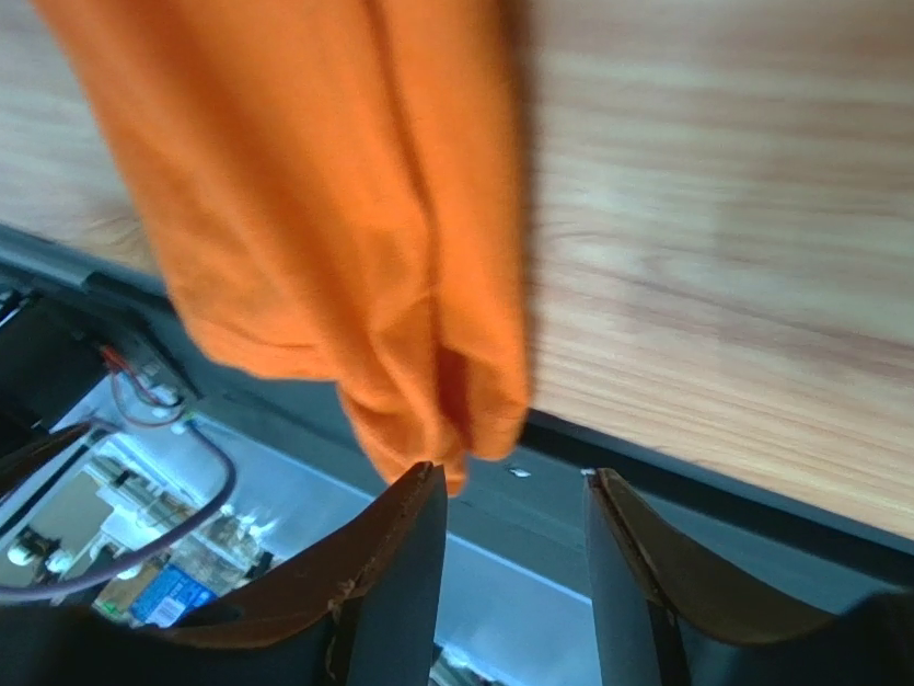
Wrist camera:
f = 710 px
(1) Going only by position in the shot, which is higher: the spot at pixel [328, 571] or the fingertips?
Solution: the fingertips
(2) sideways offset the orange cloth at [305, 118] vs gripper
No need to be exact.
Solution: 48 millimetres left
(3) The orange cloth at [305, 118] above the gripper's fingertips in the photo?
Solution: yes
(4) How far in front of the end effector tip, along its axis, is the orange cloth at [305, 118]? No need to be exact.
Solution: 72 millimetres
